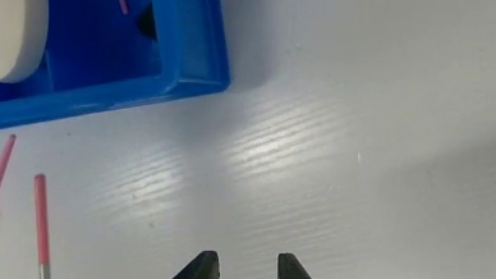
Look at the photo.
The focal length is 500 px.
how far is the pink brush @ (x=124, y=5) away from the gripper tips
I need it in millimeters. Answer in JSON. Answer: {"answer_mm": 235}
